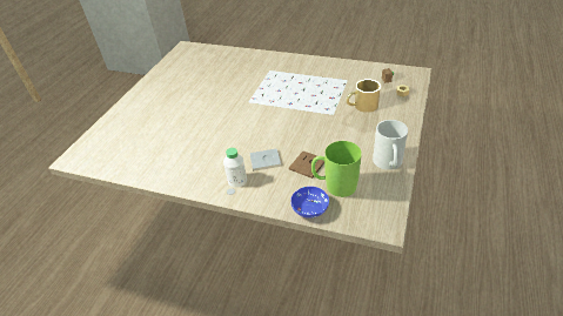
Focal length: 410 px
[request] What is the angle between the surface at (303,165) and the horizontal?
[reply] 1°.
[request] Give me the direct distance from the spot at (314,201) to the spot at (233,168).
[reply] 8.9 inches.
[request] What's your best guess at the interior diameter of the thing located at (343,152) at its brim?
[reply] 3.5 inches.
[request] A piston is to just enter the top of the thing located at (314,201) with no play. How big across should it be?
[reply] 3.7 inches.
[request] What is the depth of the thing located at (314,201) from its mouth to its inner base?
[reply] 1.1 inches.
